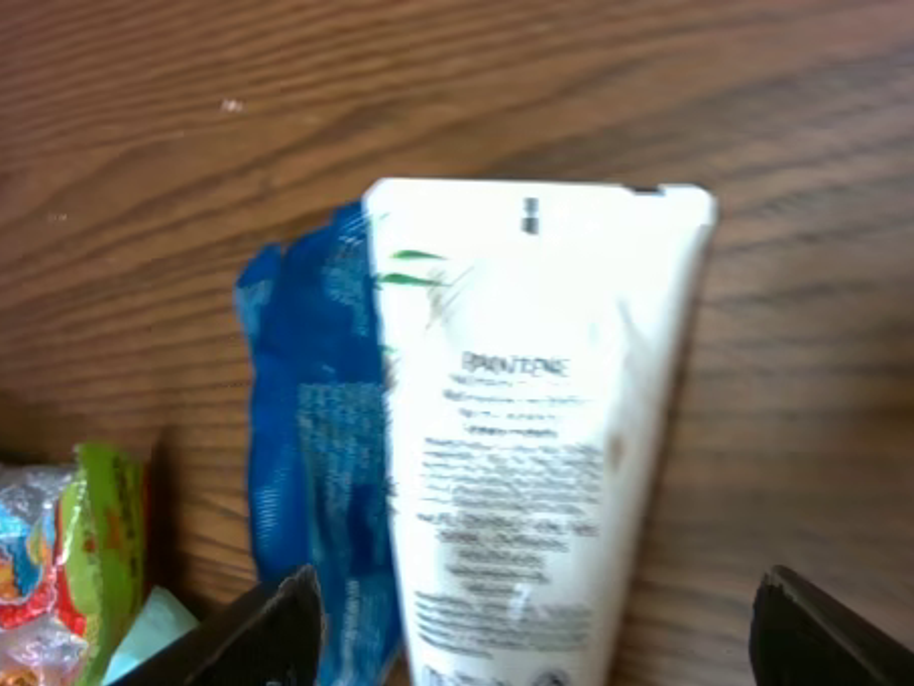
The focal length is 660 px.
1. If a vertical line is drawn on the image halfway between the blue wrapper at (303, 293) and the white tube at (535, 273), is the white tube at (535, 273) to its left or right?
right
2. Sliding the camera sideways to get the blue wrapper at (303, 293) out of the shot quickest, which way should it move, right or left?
right
